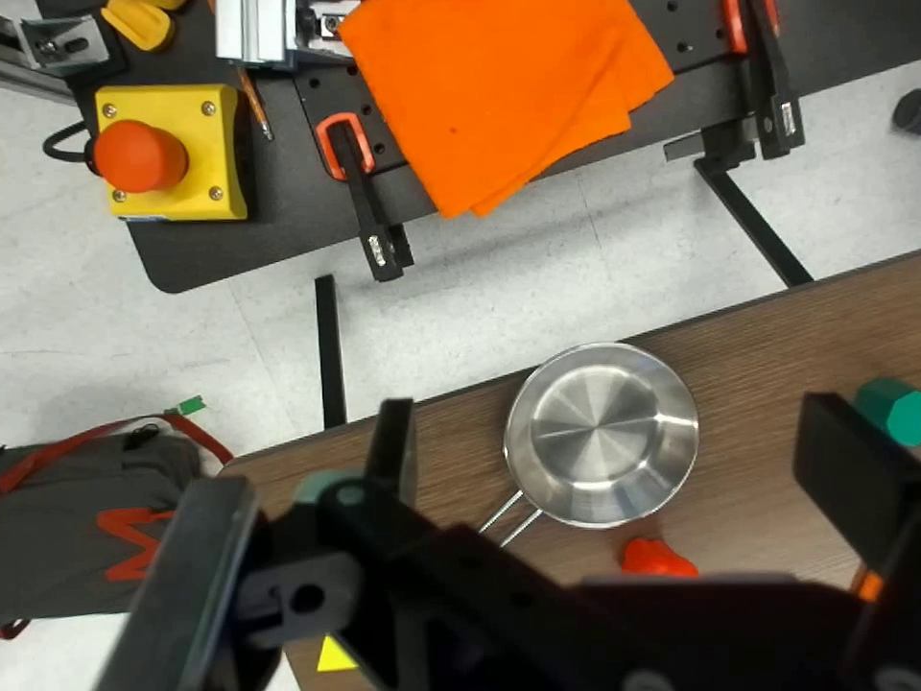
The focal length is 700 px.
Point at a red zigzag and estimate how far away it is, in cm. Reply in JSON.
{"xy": [128, 522], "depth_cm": 106.9}
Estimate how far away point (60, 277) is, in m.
1.146
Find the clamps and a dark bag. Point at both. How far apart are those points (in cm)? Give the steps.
Clamps: at (361, 197), depth ~ 46.8 cm
Dark bag: at (53, 518), depth ~ 105.2 cm
Offset across the image ~ 66.5 cm
Depth offset = 105.2 - 46.8 = 58.4 cm
Total distance = sqrt(offset across the image**2 + depth offset**2) = sqrt(66.5**2 + 58.4**2) = 88.5 cm
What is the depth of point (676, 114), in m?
0.490
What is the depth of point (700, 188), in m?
1.153
